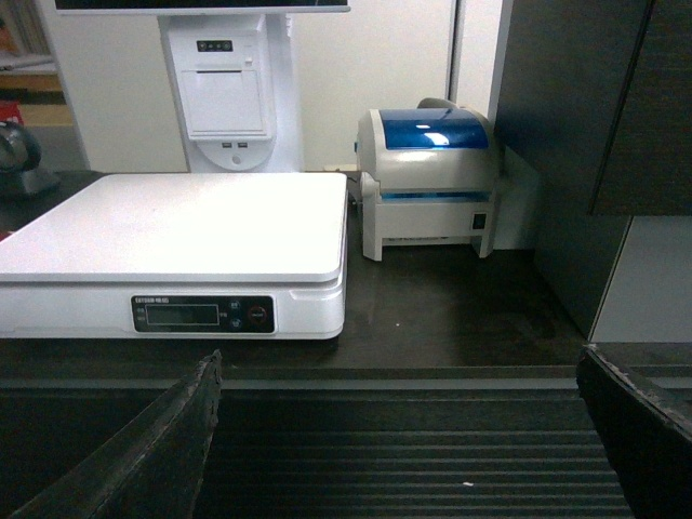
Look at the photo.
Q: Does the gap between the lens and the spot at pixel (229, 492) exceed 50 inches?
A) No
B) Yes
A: A)
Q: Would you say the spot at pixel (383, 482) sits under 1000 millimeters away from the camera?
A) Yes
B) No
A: A)
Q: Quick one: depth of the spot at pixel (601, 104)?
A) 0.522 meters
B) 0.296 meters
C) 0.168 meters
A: B)
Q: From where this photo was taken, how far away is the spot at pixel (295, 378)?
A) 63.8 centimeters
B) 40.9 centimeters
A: B)
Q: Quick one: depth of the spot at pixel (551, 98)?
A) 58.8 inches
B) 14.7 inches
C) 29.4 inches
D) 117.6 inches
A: B)
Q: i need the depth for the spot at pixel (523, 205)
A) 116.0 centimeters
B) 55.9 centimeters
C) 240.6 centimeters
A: B)
